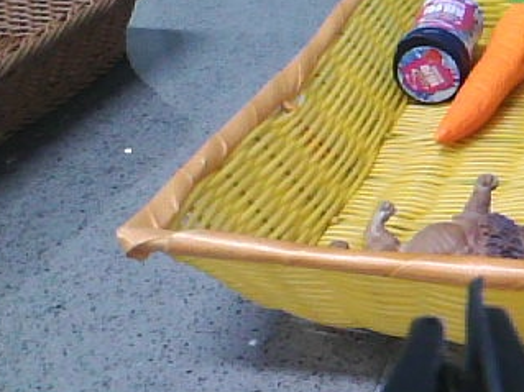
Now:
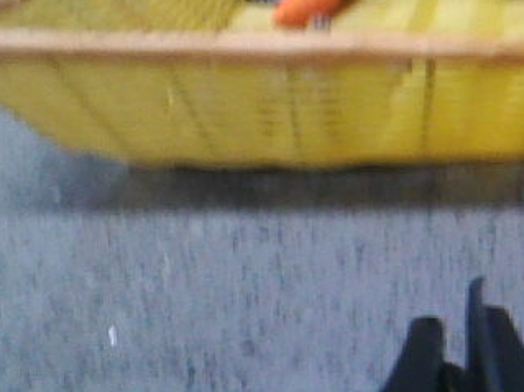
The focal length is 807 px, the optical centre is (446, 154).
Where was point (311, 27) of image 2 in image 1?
[468, 145]
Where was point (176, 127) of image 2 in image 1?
[363, 308]
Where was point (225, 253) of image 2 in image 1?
out of view
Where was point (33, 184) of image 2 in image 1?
[231, 325]
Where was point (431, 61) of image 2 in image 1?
out of view
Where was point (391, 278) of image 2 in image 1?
out of view
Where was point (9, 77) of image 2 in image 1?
[225, 265]
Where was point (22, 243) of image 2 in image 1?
out of view
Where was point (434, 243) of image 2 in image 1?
out of view
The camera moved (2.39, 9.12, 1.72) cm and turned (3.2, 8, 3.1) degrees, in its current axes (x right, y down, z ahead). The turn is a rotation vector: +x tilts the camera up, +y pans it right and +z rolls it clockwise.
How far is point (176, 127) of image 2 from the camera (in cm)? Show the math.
Same point in image 1: (363, 308)
Lens distortion: small
Corrected for the turn = (363, 308) rotated by (-3.2, -8, -3.1) degrees = (255, 367)
Shift in y = 367 - 127 = 240 px
Pixels from centre = 367 - 154 = 213 px
Depth = (focal length × move down - pixels from centre × move ahead) / shift = (807 × 9.12 - 213 × 1.72) / 240 = (7359.84 - 366.36) / 240 = 6993.48 / 240 = 29.1 cm
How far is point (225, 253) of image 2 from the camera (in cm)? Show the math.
Same point in image 1: out of view, so can't triangulate
Depth by eye ≈ 27.8 cm
